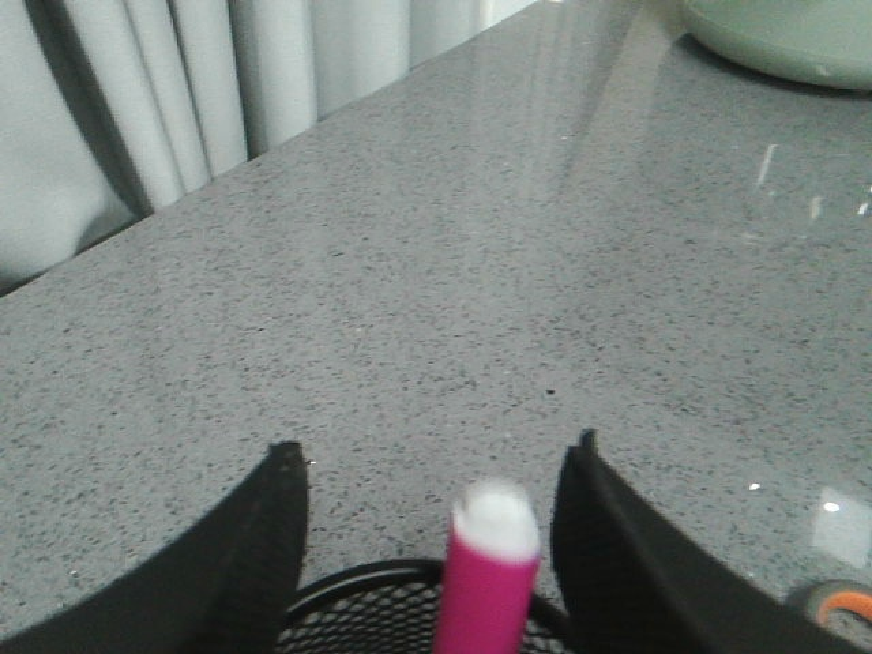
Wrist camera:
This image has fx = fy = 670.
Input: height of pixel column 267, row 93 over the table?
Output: approx. 0.020 m
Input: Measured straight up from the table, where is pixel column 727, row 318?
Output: approx. 0.000 m
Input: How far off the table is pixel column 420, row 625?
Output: approx. 0.081 m
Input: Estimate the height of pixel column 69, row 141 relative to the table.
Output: approx. 0.038 m
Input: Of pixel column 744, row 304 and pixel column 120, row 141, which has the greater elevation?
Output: pixel column 120, row 141
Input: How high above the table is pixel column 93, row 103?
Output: approx. 0.052 m
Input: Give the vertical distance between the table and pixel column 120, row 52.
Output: approx. 0.084 m
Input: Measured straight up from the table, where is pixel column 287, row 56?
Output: approx. 0.044 m
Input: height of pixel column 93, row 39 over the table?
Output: approx. 0.092 m
